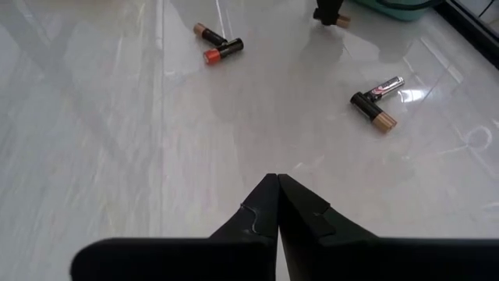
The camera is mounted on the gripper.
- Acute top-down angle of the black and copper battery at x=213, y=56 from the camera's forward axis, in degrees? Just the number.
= 52
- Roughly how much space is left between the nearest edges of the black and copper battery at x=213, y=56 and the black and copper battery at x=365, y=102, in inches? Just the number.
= 5.4
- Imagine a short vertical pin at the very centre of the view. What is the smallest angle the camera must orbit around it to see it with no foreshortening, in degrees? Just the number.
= 56
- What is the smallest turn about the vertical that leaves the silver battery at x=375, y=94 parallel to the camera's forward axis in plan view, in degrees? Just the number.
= 56
